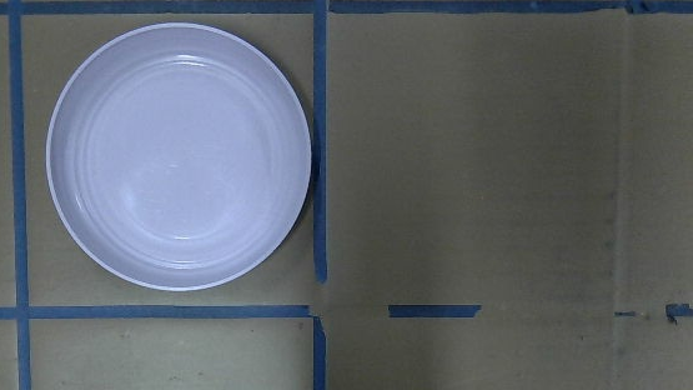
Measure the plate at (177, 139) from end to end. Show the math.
Actual span ≈ 20.4 cm
Endpoints: (178, 24), (178, 290)
Span in pixels = 290 - 24 = 266 px
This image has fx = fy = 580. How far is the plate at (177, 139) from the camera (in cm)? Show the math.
Distance from the camera = focal length * actual span / span in pixels = 580 * 20.4 / 266 = 44.5 cm
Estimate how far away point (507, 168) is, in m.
0.458
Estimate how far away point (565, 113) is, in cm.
45.5
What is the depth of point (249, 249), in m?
0.454
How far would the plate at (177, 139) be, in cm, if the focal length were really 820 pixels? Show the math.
Distance from the camera = focal length * actual span / span in pixels = 820 * 20.4 / 266 = 62.9 cm
